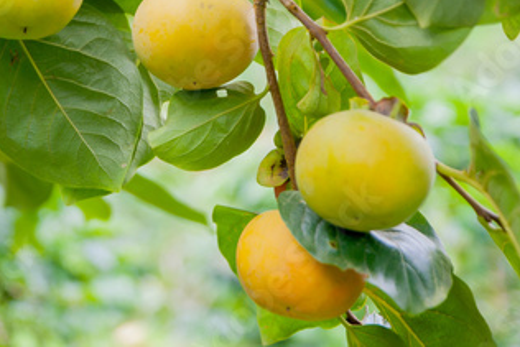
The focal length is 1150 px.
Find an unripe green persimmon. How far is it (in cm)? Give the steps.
Position in the image: (364, 170)
Edge pixels: (297, 160), (433, 180)
Apparent span = sqrt((433 - 297)^2 + (180 - 160)^2) = 137 px
Real span: about 6.0 cm
Depth = focal length * real span / apparent span = 1150 * 6.0 / 137 = 50.4 cm
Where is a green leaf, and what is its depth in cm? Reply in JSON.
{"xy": [65, 99], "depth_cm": 63.4}
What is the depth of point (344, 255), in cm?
52.2
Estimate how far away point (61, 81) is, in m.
0.635
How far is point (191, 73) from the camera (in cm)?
55.8
